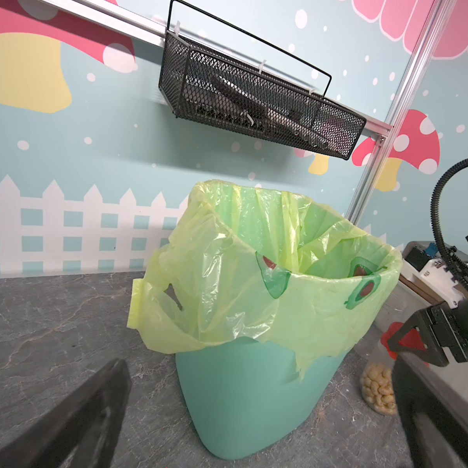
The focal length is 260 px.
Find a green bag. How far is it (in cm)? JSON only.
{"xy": [273, 272], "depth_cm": 19.7}
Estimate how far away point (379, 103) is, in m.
0.770
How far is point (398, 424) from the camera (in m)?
0.421
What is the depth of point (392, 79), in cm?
75.5
